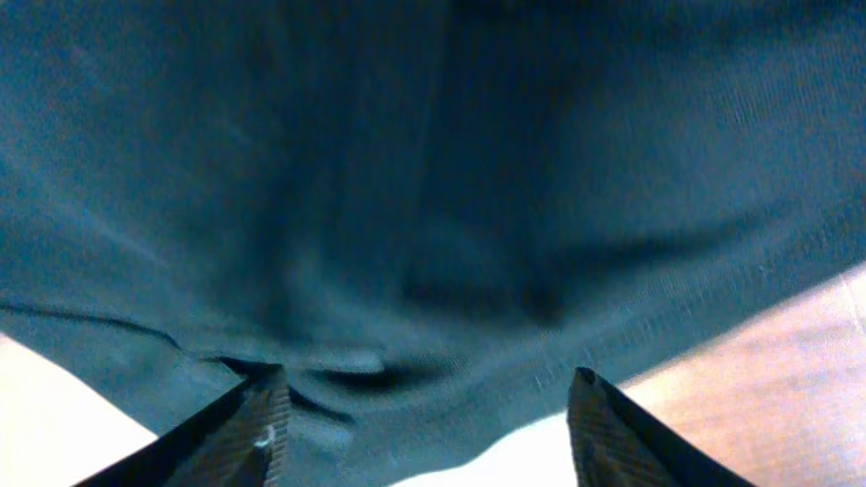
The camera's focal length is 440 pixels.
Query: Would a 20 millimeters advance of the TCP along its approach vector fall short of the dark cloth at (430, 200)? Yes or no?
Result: yes
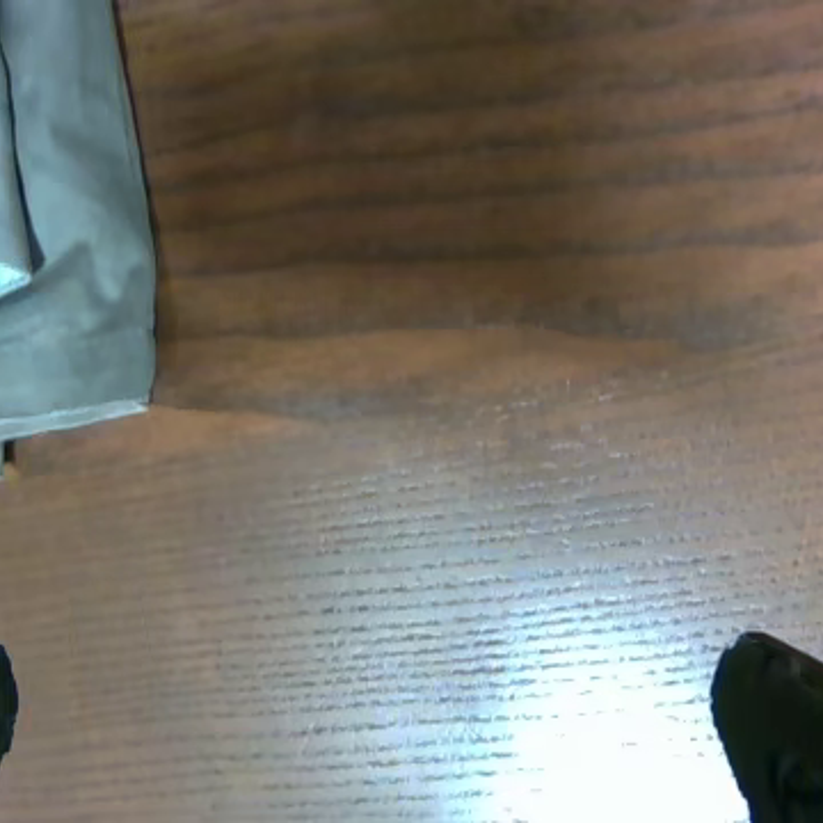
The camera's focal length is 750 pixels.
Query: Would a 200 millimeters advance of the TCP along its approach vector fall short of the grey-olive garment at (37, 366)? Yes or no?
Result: no
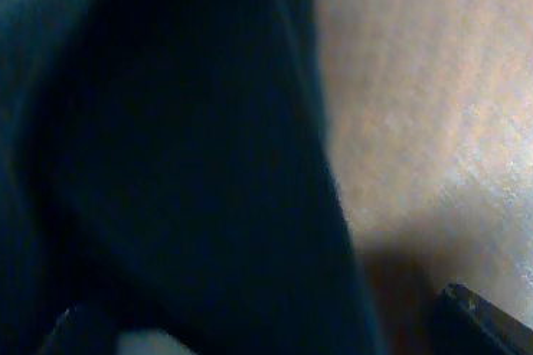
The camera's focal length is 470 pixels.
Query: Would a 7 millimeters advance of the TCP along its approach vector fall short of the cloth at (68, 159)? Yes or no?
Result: yes
